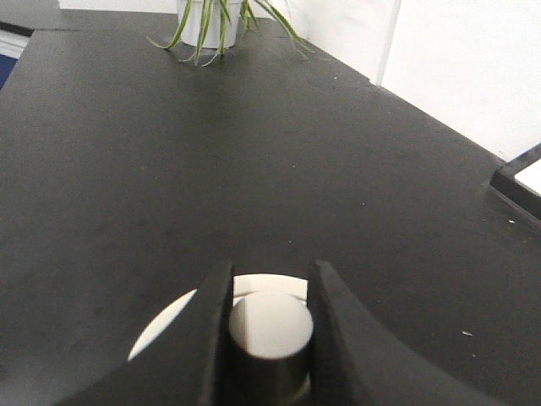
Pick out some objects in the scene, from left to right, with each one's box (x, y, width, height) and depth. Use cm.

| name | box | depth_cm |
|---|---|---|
| white plate | [128, 273, 180, 88] | 14.6 |
| green potted plant | [150, 0, 161, 66] | 88.9 |

